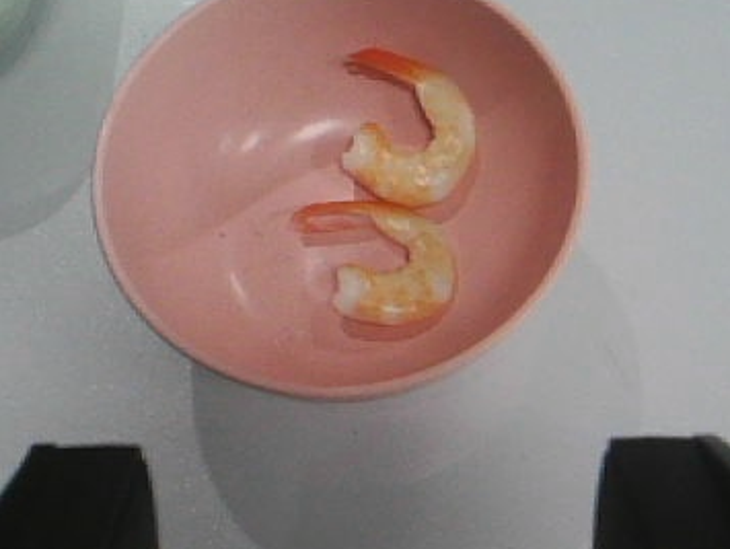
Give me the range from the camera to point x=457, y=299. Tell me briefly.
Roughly 30.6 centimetres.
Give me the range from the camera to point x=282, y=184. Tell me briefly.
Roughly 32.7 centimetres.
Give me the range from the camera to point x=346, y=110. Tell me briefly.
Roughly 33.0 centimetres.
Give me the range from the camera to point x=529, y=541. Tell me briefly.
Roughly 29.2 centimetres.
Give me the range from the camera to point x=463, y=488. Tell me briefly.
Roughly 29.8 centimetres.
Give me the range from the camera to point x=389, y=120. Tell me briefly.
Roughly 32.7 centimetres.
